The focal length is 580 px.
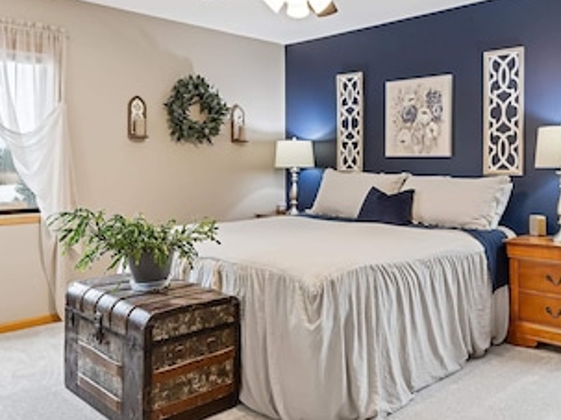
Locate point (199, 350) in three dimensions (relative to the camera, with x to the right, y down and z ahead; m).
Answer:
(-0.37, 0.65, 2.89)

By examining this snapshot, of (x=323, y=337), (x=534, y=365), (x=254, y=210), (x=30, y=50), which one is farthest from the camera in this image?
(x=254, y=210)

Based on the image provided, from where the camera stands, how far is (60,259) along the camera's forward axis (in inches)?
183

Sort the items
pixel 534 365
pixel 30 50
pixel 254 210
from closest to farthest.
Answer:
pixel 534 365 → pixel 30 50 → pixel 254 210

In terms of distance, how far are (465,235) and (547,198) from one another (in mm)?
802

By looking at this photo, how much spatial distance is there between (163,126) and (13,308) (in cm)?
179

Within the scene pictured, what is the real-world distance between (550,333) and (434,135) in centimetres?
186

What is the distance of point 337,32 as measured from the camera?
5.46 metres

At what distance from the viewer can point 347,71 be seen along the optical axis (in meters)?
5.43

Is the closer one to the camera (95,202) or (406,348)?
(406,348)

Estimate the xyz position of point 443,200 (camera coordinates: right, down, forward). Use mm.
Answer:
(1211, -70, 4171)

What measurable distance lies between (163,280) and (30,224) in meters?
1.94

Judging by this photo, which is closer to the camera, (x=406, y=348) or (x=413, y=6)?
(x=406, y=348)

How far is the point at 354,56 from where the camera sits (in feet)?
17.6

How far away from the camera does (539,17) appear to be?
3.91 meters

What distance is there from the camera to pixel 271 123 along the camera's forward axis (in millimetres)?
6039

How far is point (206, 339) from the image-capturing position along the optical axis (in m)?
2.92

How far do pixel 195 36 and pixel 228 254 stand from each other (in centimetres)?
282

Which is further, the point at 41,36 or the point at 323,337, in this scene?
the point at 41,36

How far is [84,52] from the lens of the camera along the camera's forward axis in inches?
185

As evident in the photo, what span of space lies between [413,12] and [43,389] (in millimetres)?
3735

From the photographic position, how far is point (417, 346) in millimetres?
3116

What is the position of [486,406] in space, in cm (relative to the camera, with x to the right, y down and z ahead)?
(103, 97, 289)
